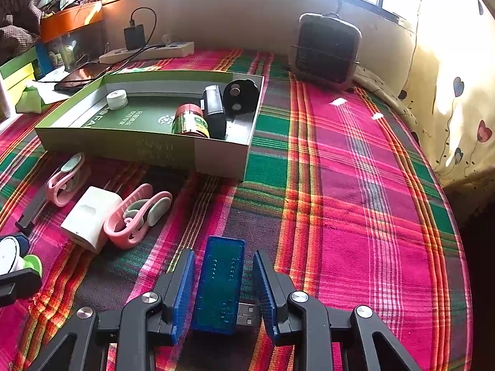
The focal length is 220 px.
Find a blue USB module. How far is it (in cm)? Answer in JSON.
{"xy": [216, 308], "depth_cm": 10.2}
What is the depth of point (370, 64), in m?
0.38
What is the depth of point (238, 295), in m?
0.10
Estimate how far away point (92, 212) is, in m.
0.13
